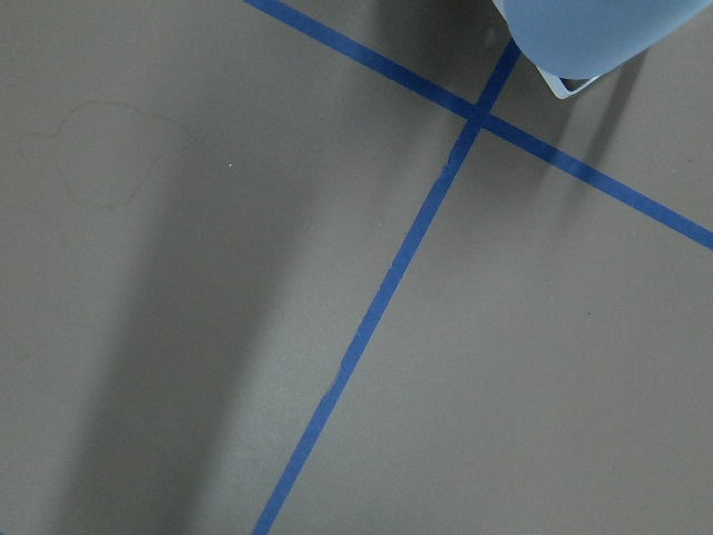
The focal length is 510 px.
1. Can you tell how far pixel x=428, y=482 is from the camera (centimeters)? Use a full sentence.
Relative to the camera, pixel x=428, y=482 sits at a depth of 35.5 centimeters.
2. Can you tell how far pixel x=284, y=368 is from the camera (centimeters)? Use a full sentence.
Relative to the camera, pixel x=284, y=368 sits at a depth of 34.3 centimeters.
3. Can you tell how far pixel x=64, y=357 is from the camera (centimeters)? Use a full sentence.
Relative to the camera, pixel x=64, y=357 sits at a depth of 34.0 centimeters.
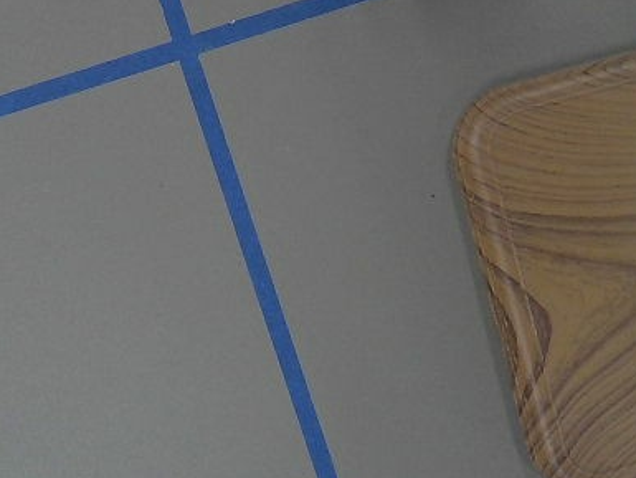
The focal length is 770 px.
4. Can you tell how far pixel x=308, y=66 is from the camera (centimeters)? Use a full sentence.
Relative to the camera, pixel x=308, y=66 sits at a depth of 39.1 centimeters.
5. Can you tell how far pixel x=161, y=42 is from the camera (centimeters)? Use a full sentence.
Relative to the camera, pixel x=161, y=42 sits at a depth of 38.0 centimeters.
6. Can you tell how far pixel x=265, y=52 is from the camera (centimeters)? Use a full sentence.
Relative to the camera, pixel x=265, y=52 sits at a depth of 38.8 centimeters.
